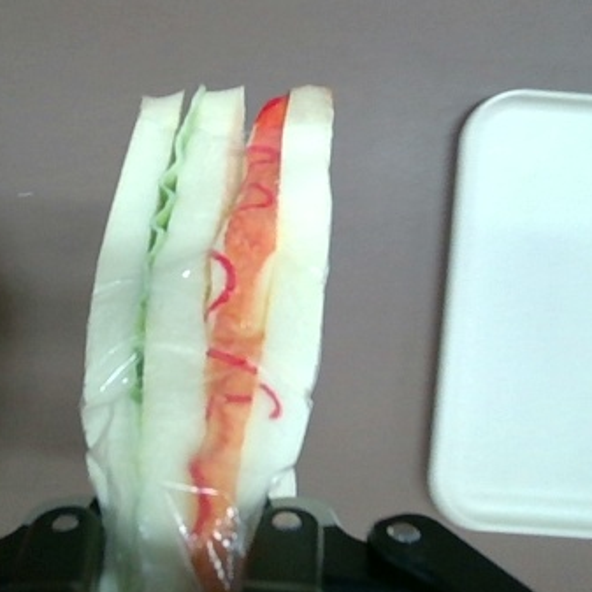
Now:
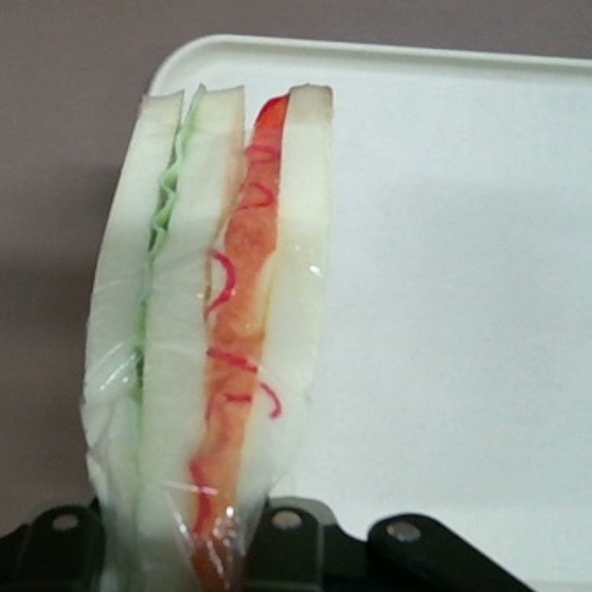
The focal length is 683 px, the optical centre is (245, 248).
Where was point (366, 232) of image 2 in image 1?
out of view
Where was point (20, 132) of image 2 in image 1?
[361, 156]
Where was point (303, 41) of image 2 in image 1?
[580, 92]
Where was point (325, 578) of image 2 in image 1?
on the gripper
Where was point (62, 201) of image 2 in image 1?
[391, 208]
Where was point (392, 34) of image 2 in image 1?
out of view
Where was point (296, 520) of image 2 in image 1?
on the gripper
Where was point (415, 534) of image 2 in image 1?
on the gripper
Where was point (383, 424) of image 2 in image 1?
out of view
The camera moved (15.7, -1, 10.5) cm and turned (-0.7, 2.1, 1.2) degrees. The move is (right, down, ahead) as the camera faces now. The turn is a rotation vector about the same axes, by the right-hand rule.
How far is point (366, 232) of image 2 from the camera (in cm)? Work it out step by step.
Match in image 1: out of view, so can't triangulate
Depth by eye ≈ 31.3 cm
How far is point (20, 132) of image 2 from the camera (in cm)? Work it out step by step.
Match in image 1: (361, 156)
Lens distortion: small
Corrected for the turn = (361, 156) rotated by (0.7, -2.1, -1.2) degrees = (334, 146)
Disparity in x = 334 - 20 = 314 px
Pixels from centre = 334 - 245 = 89 px
Depth = (focal length × move right - pixels from centre × move ahead) / disparity = (683 × 15.7 - 89 × 10.5) / 314 = (10723.1 - 934.5) / 314 = 9788.6 / 314 = 31.2 cm
